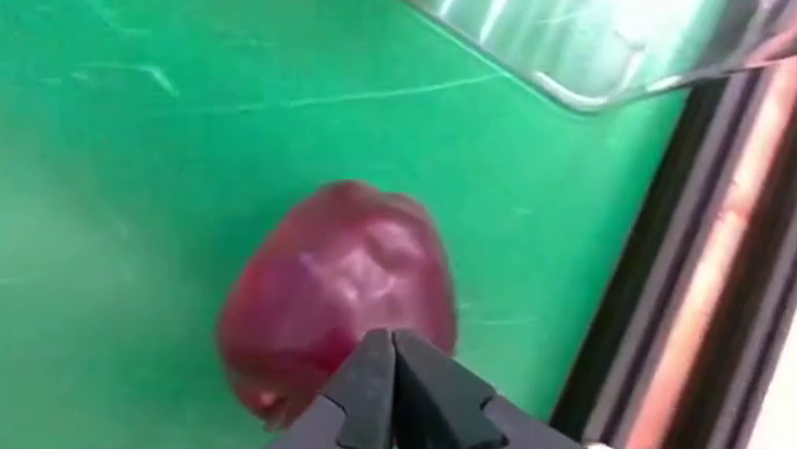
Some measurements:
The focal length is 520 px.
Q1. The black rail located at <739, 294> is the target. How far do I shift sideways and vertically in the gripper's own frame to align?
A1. right: 6.2 in, down: 1.3 in

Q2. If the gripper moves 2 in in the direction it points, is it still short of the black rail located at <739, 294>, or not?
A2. yes

